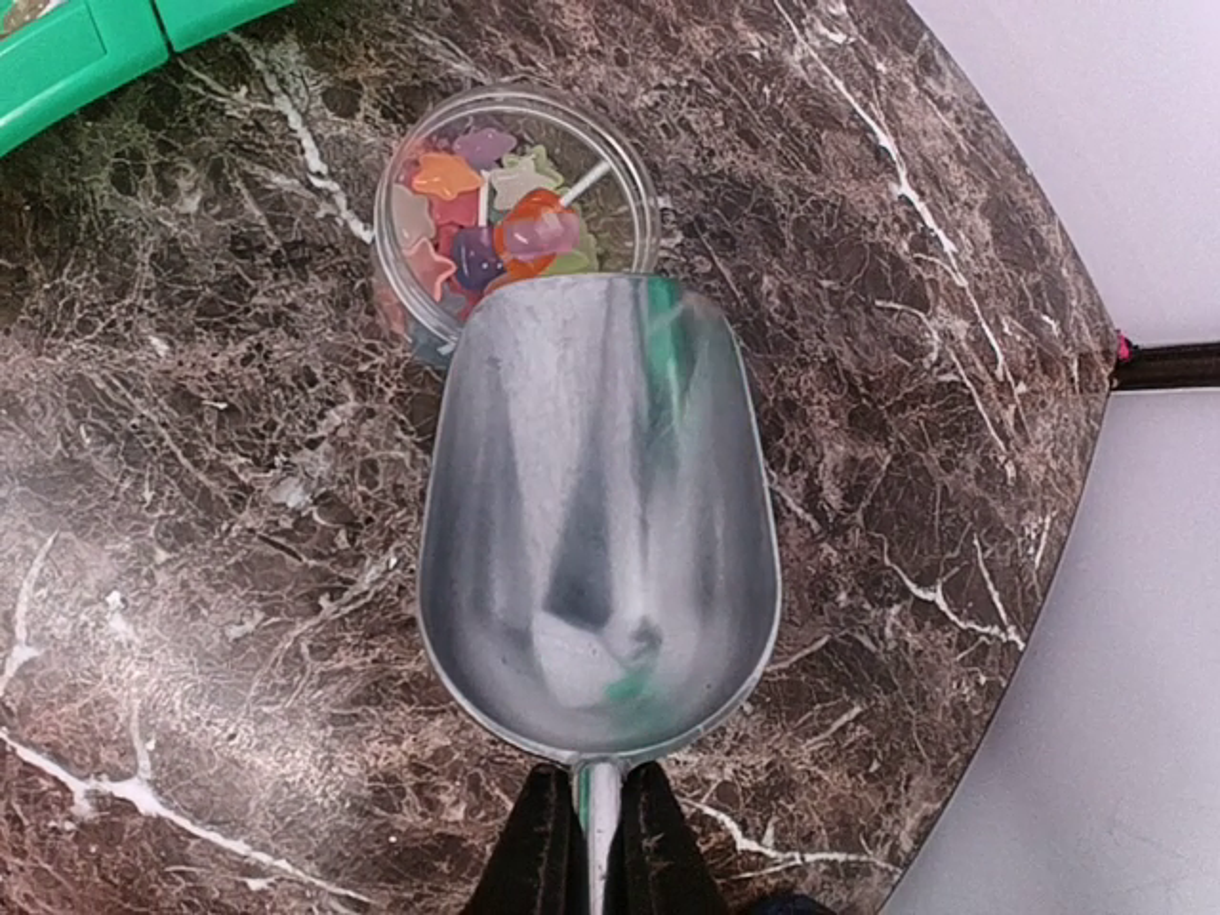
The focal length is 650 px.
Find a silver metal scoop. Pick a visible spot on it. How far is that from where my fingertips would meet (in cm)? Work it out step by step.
Where the fingertips would meet: pixel (594, 790), depth: about 9.4 cm
Silver metal scoop: pixel (599, 567), depth: about 10.0 cm
Forward = object depth - fingertip depth = 10.0 - 9.4 = 0.6 cm
Right of the fingertips: about 0.1 cm
Down from the fingertips: about -3.5 cm
Distance = sqrt(forward^2 + right^2 + down^2) = sqrt(0.6^2 + 0.1^2 + (-3.5)^2) = 3.6 cm
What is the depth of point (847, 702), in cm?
30.5
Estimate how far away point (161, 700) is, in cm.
18.5
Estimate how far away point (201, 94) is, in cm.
18.5
